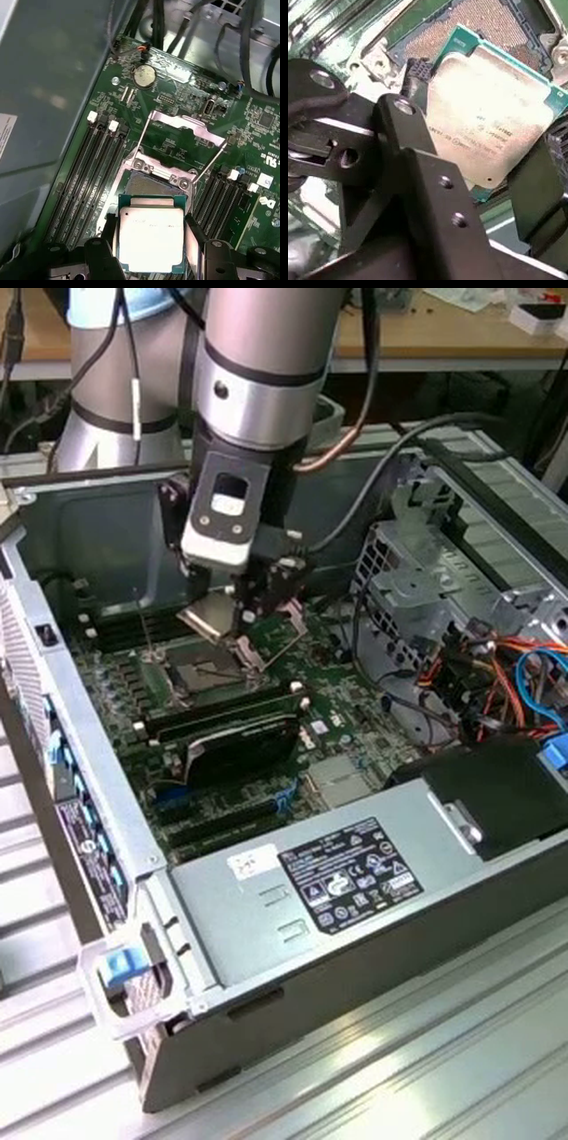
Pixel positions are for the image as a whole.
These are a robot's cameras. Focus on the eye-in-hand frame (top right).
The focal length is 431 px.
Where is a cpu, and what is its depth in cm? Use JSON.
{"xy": [493, 106], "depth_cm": 14.6}
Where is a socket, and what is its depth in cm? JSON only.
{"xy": [478, 19], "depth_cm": 18.9}
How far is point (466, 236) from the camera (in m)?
0.079
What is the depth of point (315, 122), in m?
0.101
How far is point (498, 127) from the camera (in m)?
0.151
